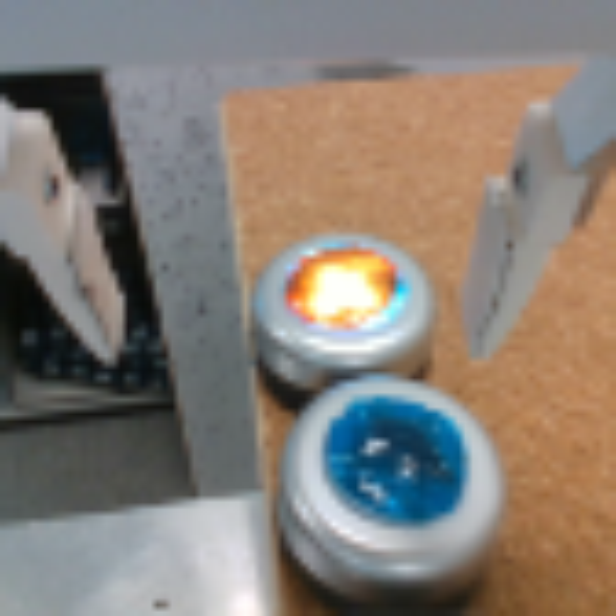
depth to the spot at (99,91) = 181.9 cm.
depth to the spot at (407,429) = 23.2 cm.
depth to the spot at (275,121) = 42.1 cm.
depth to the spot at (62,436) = 167.3 cm.
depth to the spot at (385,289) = 27.5 cm.
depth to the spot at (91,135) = 190.3 cm.
